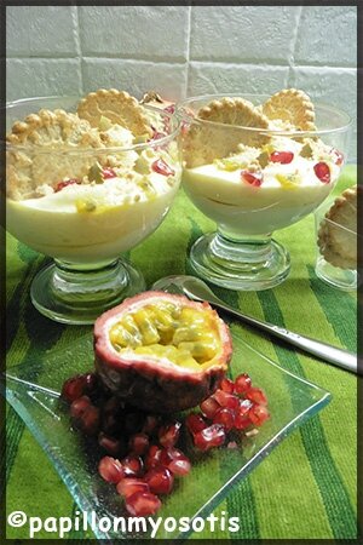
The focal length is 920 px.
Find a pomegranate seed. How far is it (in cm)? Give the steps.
Pixel: (142, 504)
Edge pixels: (125, 505), (160, 503)
Span in pixels = √((160 − 125)² + (505 − 503)²) = 35 px
Real span ≈ 1.2 cm
Distance from the camera = focal length × real span ÷ span in pixels = 920 × 1.2 ÷ 35 = 31.5 cm
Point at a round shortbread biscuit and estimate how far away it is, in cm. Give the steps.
Pixel: (220, 135)
Edge pixels: (184, 150), (260, 113)
Span in pixels = √((260 − 184)² + (150 − 113)²) = 85 px
Real span ≈ 4.3 cm
Distance from the camera = focal length × real span ÷ span in pixels = 920 × 4.3 ÷ 85 = 46.5 cm
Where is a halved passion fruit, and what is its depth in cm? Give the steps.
Pixel: (161, 351)
Edge pixels: (94, 346), (230, 356)
Span in pixels = √((230 − 94)² + (356 − 346)²) = 136 px
Real span ≈ 5.4 cm
Distance from the camera = focal length × real span ÷ span in pixels = 920 × 5.4 ÷ 136 = 36.5 cm
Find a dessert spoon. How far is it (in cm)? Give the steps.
Pixel: (282, 333)
Edge pixels: (159, 280), (359, 369)
Span in pixels = √((359 − 159)² + (369 − 280)²) = 219 px
Real span ≈ 10.3 cm
Distance from the camera = focal length × real span ÷ span in pixels = 920 × 10.3 ÷ 219 = 43.3 cm
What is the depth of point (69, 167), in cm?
40.6
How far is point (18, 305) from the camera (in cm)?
44.7
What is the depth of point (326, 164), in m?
0.46
